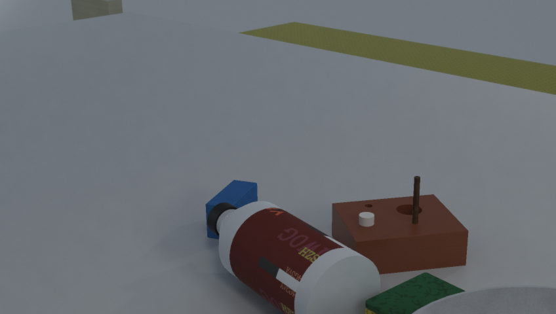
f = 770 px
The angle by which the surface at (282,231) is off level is 17°.
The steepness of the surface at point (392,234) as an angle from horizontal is 1°.
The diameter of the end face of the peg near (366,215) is 0.5 inches.
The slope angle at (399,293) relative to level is 0°.
